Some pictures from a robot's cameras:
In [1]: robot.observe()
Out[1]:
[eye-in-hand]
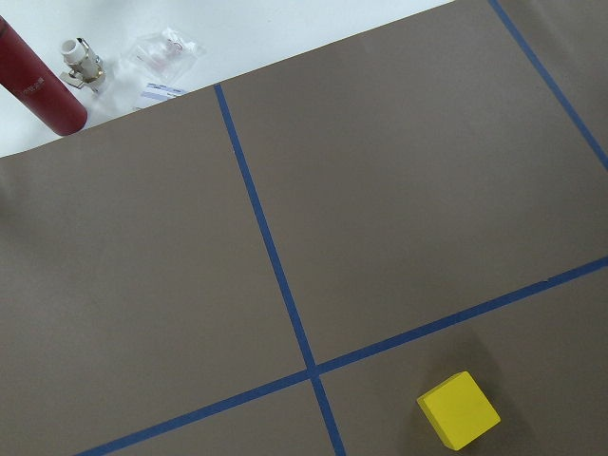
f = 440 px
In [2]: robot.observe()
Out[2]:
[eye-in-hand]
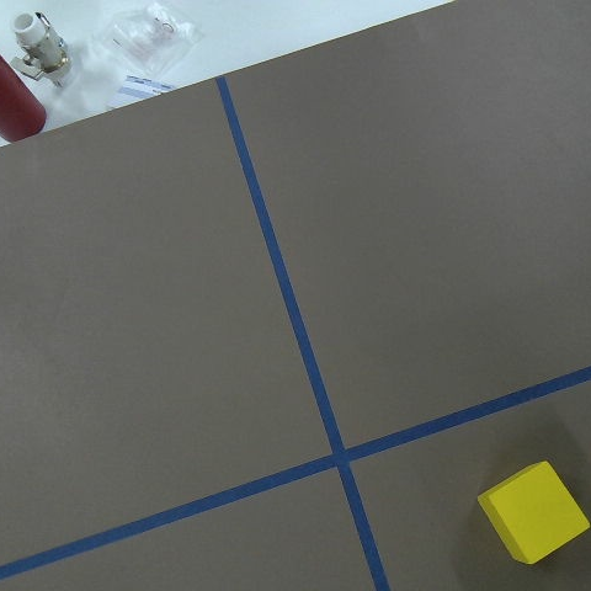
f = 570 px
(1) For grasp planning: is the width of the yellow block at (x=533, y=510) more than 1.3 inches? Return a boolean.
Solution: True
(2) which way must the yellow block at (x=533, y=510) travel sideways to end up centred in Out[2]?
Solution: left
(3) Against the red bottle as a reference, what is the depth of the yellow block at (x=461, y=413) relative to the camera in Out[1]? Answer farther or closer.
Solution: closer
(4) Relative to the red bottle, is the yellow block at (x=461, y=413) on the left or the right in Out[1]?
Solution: right
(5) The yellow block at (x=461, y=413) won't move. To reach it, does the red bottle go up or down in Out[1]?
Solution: down
